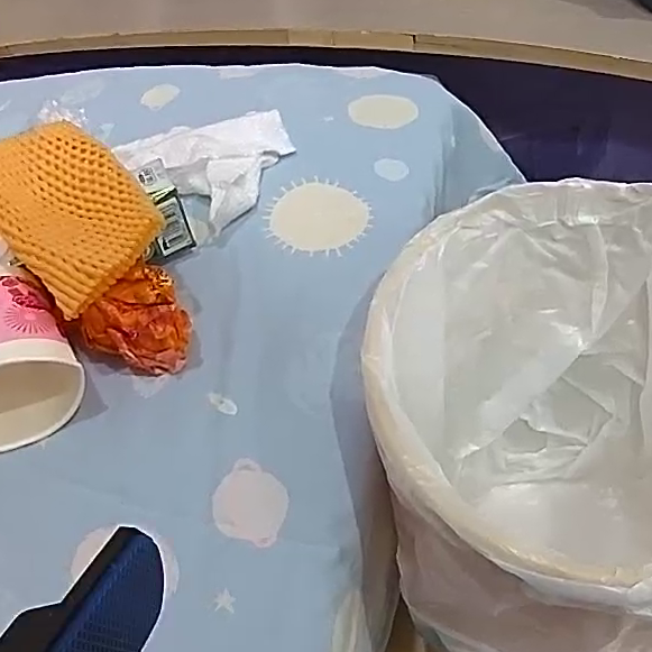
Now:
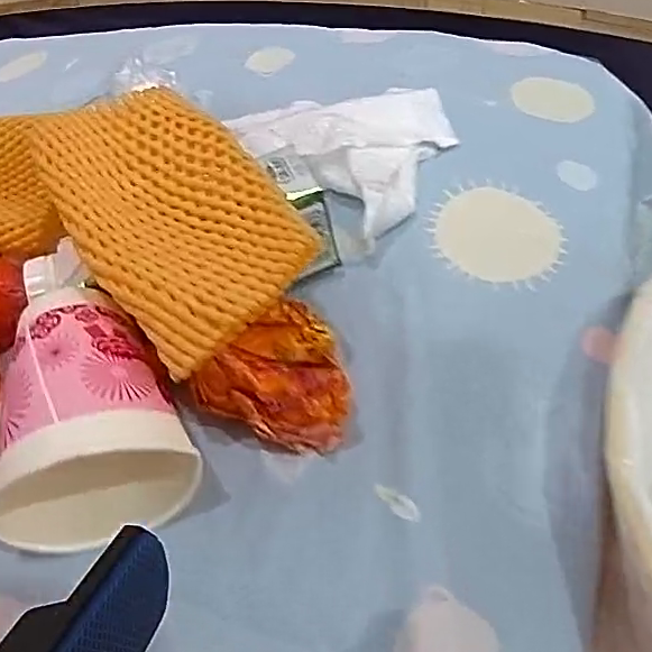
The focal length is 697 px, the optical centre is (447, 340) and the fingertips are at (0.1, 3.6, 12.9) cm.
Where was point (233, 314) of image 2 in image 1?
[103, 269]
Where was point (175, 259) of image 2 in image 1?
[68, 237]
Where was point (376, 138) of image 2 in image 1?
[228, 151]
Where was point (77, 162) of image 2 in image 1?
[3, 176]
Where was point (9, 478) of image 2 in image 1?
out of view
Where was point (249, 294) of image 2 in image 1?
[114, 256]
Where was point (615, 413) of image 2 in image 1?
[369, 327]
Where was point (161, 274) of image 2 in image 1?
[57, 247]
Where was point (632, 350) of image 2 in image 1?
[392, 288]
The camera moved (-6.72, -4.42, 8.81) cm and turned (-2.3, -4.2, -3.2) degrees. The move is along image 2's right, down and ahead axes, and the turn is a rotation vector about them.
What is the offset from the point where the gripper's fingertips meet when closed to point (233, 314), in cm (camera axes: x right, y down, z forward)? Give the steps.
Same point in image 1: (103, 269)
Lens distortion: too large to triangulate
Estimated depth ≈ 21.3 cm
Right of the camera ≈ -6.8 cm
Down from the camera ≈ -0.8 cm
From the fingertips = (right, down, depth) - fingertips = (-6.8, -0.8, 21.3) - (0.1, 3.6, 12.9) = (-6.9, -4.4, 8.4) cm
Between the fingers? no
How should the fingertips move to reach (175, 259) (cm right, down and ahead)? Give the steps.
Same point in image 1: (68, 237)
Lens distortion: too large to triangulate
Estimated depth ≈ 22.3 cm
Right of the camera ≈ -9.3 cm
Down from the camera ≈ -2.7 cm
From the fingertips = (right, down, depth) - fingertips = (-9.3, -2.7, 22.3) - (0.1, 3.6, 12.9) = (-9.4, -6.3, 9.4) cm
Between the fingers? no
